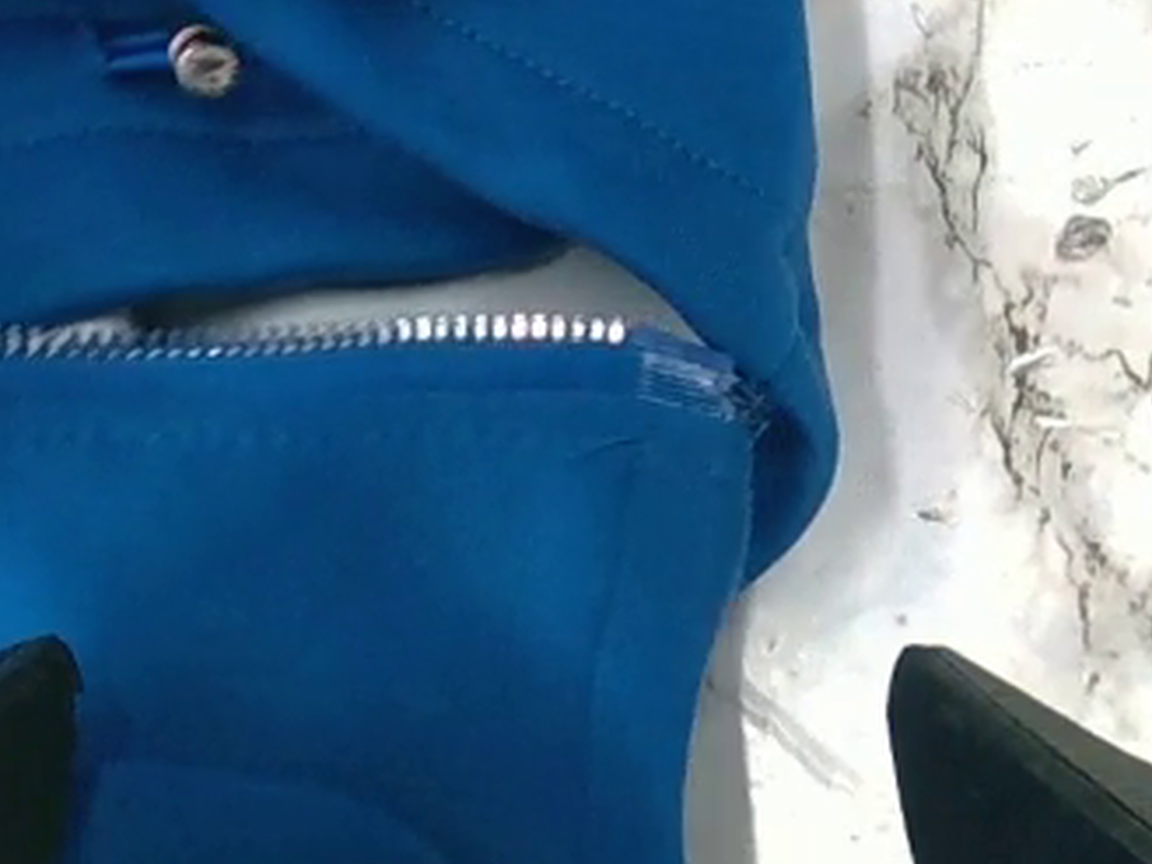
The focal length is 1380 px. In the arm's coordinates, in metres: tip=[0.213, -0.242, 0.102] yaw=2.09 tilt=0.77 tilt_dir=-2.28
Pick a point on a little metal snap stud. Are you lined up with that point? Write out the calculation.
Little metal snap stud: pixel (201, 54)
Spot straight below the gripper: (578, 604)
Gap right in the image: about -0.056 m
Gap up in the image: about 0.075 m
Image right, in the arm's axes = (cos(yaw), sin(yaw)) = (cos(2.09), sin(2.09)) = (-0.496, 0.868)
Image up, in the arm's axes = (-sin(yaw), cos(yaw)) = (-0.868, -0.496)
Move = gap right * image right + gap up * image up = -0.056 * (-0.496, 0.868) + 0.075 * (-0.868, -0.496) = (-0.037, -0.086) m
Goal = tip + move = (0.213, -0.242) + (-0.037, -0.086) = (0.176, -0.328) m
Distance to move = sqrt((-0.037)^2 + (-0.086)^2) = 0.094 m
Lined up (within 0.02 m)? 0.094 >= 0.02, so no
